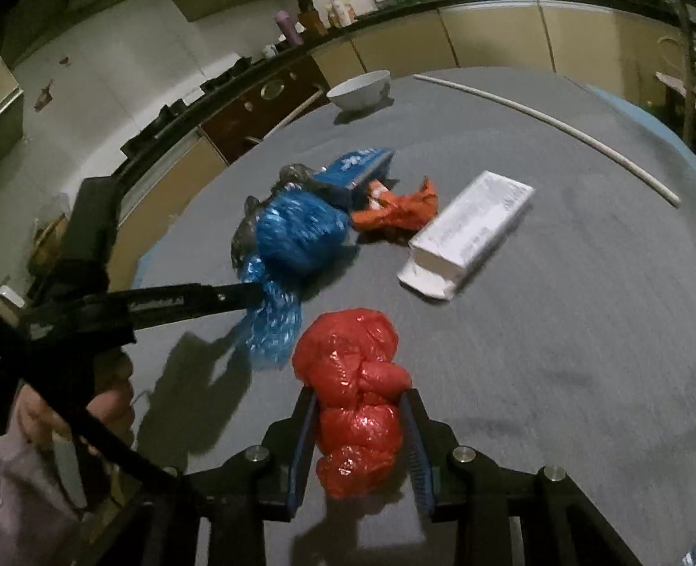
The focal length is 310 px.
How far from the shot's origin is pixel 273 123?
0.774 m

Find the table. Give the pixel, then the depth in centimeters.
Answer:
[575, 337], 13.3 centimeters

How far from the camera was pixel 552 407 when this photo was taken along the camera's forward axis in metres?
0.119

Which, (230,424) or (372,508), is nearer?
(372,508)

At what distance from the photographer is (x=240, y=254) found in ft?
0.965

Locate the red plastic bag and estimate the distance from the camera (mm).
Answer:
(353,378), 115 mm

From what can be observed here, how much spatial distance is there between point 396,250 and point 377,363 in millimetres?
127

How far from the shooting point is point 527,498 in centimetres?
5.5

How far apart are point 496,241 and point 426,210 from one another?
0.055 meters

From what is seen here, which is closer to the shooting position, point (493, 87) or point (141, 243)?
point (493, 87)

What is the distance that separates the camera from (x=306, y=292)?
0.248 metres

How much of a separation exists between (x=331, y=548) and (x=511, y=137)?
0.381 m

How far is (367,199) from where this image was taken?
0.257 metres

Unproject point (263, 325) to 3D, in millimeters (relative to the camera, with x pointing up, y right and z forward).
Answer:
(-31, -64, 225)

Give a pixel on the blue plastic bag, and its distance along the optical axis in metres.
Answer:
(296,237), 0.217 metres

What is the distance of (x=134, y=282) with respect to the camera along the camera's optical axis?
469 millimetres

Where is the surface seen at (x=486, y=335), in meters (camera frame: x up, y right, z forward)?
(-0.029, 0.079, 0.160)

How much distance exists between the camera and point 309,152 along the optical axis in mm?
445

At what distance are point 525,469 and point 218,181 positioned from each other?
681mm

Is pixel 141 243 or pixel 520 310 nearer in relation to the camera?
pixel 520 310
